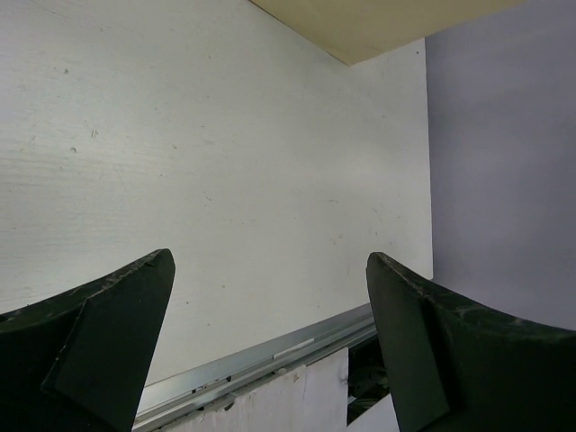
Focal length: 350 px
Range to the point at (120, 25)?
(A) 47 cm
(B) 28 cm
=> B
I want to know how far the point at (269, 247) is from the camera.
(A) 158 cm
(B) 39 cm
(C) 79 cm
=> B
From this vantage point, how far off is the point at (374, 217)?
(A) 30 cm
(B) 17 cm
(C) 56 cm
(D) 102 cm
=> C
